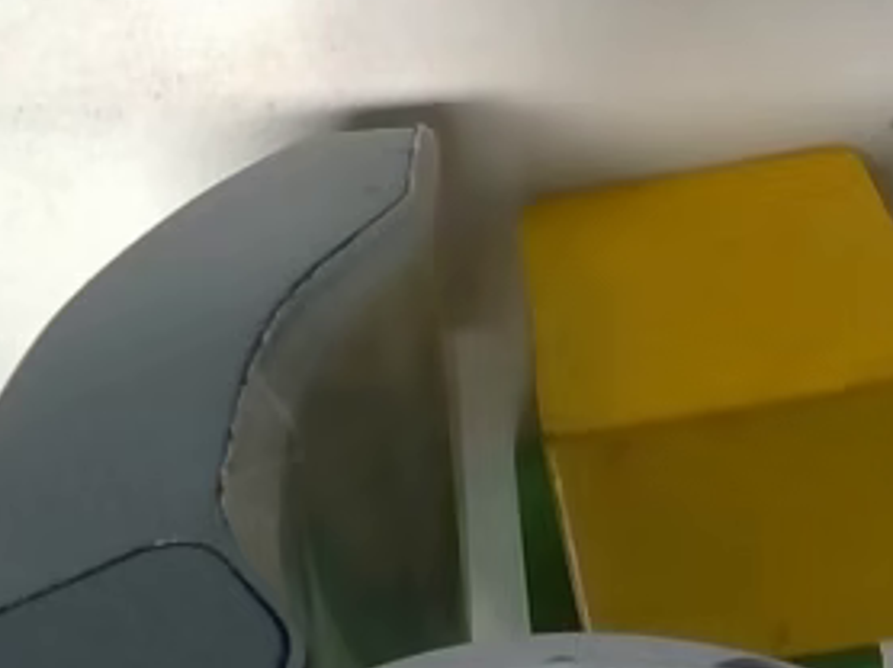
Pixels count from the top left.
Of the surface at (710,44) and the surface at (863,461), the surface at (863,461) is higher.
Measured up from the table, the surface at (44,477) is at 6.9 cm.
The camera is 12.6 cm above the table.
